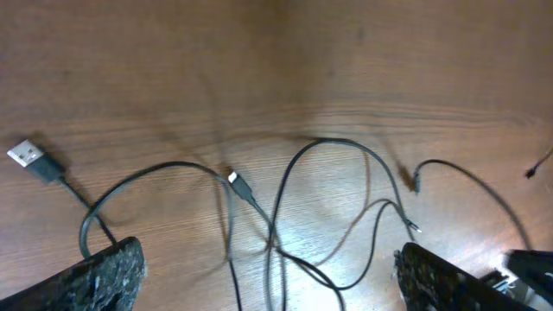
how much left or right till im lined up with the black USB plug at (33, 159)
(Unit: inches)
Left: 5.8 inches.
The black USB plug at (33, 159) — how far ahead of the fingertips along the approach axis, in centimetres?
7.8 centimetres.
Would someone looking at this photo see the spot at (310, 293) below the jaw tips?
Yes.
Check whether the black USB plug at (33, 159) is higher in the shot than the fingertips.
Yes.
